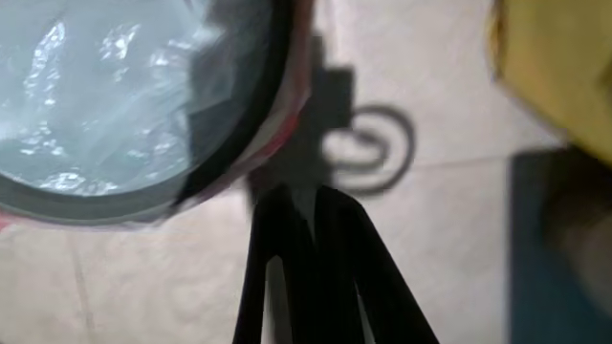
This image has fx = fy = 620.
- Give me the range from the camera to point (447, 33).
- Around 641mm.
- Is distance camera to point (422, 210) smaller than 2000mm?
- Yes.
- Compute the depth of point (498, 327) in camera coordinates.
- Around 716mm.
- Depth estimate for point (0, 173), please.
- Around 374mm.
